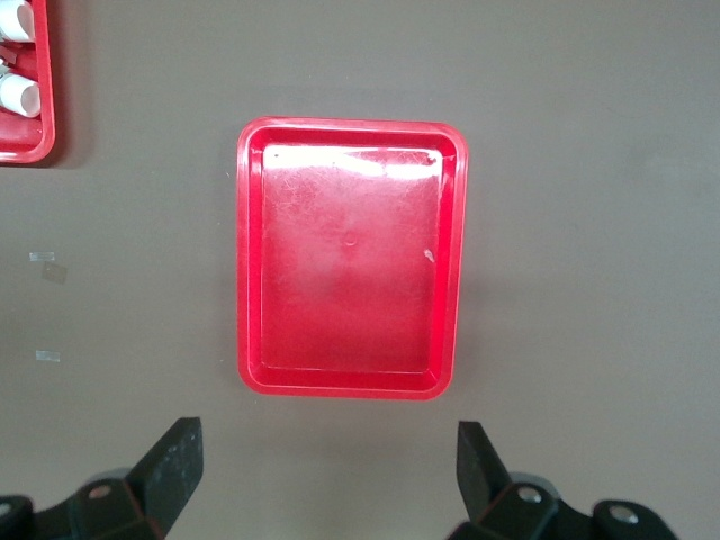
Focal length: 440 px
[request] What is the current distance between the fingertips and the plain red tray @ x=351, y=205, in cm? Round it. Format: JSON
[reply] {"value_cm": 40}
